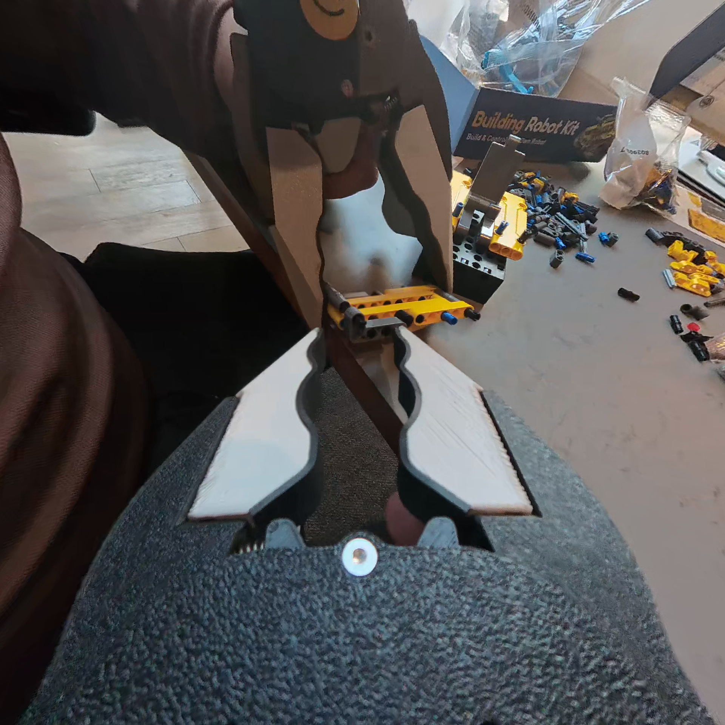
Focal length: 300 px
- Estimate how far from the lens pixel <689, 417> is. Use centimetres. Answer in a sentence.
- From the viewpoint of this photo, pixel <689, 417> is 20 cm away.
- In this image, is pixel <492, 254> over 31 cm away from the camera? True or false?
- false
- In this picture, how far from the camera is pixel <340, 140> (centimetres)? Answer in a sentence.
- The camera is separated from pixel <340, 140> by 17 cm.
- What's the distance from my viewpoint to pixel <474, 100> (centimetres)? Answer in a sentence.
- Pixel <474, 100> appears at a camera distance of 28 cm.
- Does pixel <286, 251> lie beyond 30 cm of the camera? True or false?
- false
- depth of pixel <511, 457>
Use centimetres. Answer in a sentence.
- The camera sees pixel <511, 457> at a depth of 7 cm.
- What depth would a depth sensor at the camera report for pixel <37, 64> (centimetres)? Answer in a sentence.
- Relative to the camera, pixel <37, 64> sits at a depth of 19 cm.
